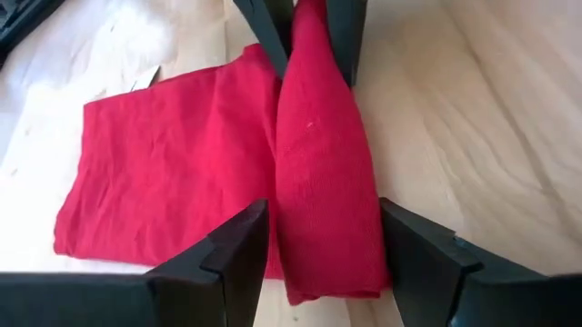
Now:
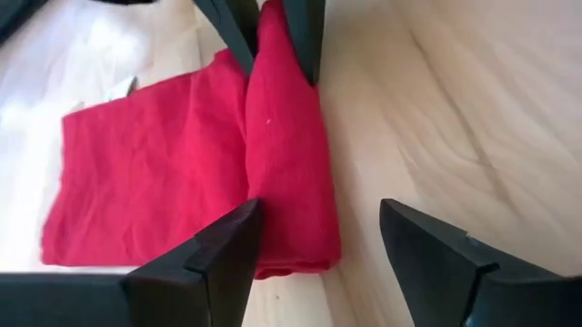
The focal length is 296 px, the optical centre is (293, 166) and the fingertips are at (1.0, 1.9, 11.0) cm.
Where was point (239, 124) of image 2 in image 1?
[265, 126]
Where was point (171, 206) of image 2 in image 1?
[187, 205]
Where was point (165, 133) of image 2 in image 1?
[186, 129]
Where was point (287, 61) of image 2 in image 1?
[326, 60]
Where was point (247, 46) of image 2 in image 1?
[280, 42]
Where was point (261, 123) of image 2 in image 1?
[294, 127]
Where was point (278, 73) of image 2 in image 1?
[316, 73]
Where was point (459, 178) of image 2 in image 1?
[516, 206]
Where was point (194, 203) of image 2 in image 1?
[211, 205]
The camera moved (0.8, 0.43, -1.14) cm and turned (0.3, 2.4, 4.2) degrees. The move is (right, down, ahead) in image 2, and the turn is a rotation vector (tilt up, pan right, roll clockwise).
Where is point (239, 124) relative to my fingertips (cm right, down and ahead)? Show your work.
Match in image 1: (265, 126)
Lens distortion: small
Corrected for the turn = (265, 126) rotated by (-0.3, -2.4, -4.2) degrees = (250, 130)
Shift in x = 250 - 239 = 11 px
Pixels from centre = 250 - 293 = -43 px
Depth = (focal length · move right - pixels from centre · move ahead) / shift = (296 · 0.8 - (-43) · (-1.14)) / 11 = (236.8 - 49.02) / 11 = 187.78 / 11 = 17.1 cm
Right of the camera = (x - centre x) · depth / focal length = (239 - 293) · 17.1 / 296 = -3.1 cm
Down from the camera = (y - centre y) · depth / focal length = (124 - 166) · 17.1 / 296 = -2.4 cm
Offset = (right, down, depth) - fingertips = (-3.1, -2.4, 17.1) - (1.0, 1.9, 11.0) = (-4.1, -4.3, 6.1) cm
Would closing now pinch that exact spot? no
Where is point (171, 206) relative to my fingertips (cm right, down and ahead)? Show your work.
Match in image 1: (187, 205)
Lens distortion: small
Corrected for the turn = (187, 205) rotated by (-0.3, -2.4, -4.2) degrees = (176, 215)
Shift in y = 215 - 206 = 9 px, too small to triangulate
Depth ≈ 17.3 cm
Right of the camera = (x - centre x) · depth / focal length = (171 - 293) · 17.3 / 296 = -7.1 cm
Down from the camera = (y - centre y) · depth / focal length = (206 - 166) · 17.3 / 296 = 2.3 cm
Offset = (right, down, depth) - fingertips = (-7.1, 2.3, 17.3) - (1.0, 1.9, 11.0) = (-8.1, 0.4, 6.3) cm
Would closing now pinch that exact spot? no
